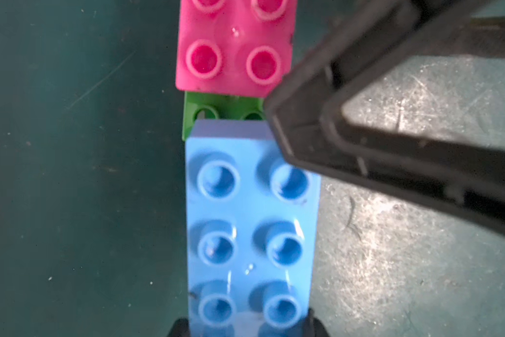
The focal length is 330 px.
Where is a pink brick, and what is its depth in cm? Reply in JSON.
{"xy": [238, 4], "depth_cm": 8.2}
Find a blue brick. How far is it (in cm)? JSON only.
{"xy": [252, 196], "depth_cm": 8.0}
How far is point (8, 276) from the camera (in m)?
0.151
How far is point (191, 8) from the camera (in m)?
0.082
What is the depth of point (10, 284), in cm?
15.2
